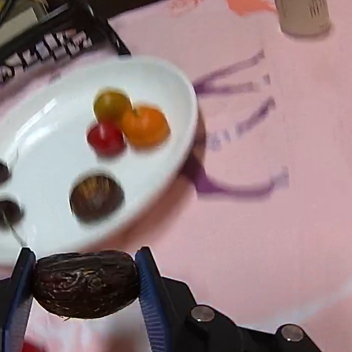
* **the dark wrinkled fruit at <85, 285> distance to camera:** 106 millimetres
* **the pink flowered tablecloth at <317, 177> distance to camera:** 196 millimetres
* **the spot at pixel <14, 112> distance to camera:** 336 millimetres
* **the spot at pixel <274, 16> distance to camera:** 357 millimetres
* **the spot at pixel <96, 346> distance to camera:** 164 millimetres
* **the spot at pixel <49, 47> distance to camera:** 429 millimetres
